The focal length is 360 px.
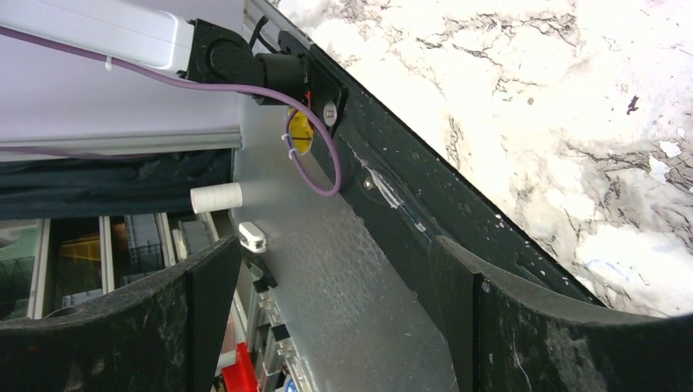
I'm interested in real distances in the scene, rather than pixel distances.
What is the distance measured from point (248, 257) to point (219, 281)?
667mm

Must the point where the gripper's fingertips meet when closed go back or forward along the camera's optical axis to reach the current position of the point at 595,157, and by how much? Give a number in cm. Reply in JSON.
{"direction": "forward", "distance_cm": 3.9}

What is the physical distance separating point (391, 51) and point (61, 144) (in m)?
0.627

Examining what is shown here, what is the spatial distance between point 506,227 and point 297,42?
36.9cm

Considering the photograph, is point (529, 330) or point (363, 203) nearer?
point (529, 330)

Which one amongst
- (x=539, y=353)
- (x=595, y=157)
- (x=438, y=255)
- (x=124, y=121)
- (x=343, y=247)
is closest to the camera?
(x=539, y=353)

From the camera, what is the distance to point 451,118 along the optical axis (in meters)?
0.269

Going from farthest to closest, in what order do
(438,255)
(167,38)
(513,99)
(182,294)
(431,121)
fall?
1. (167,38)
2. (431,121)
3. (513,99)
4. (438,255)
5. (182,294)

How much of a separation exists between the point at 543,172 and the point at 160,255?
239.7 cm

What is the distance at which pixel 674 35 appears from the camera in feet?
0.510

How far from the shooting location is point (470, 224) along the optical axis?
269 millimetres

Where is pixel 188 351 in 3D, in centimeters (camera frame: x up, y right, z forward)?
(-4.3, -4.6, 10.0)

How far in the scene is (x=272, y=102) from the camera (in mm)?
438

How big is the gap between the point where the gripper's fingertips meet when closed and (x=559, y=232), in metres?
0.146

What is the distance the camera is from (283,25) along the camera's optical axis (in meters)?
0.508

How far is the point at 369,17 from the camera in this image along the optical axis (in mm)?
338

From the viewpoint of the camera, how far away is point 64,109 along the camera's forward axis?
1.984ft

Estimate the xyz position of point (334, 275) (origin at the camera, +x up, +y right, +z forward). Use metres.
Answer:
(-0.104, -0.019, 0.476)

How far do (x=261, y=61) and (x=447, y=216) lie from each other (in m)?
0.280

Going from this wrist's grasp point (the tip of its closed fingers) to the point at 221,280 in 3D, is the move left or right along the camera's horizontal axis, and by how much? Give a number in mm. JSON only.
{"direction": "left", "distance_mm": 38}

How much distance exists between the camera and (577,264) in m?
0.204

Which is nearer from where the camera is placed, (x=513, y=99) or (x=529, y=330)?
(x=529, y=330)

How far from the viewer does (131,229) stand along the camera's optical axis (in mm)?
2252

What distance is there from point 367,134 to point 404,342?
0.216 meters

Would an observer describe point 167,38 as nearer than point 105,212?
Yes

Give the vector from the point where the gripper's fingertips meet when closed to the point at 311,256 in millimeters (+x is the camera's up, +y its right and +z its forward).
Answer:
(-70, -49, 385)

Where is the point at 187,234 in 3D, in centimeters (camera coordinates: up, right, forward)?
(-24.0, -106.6, 232.9)
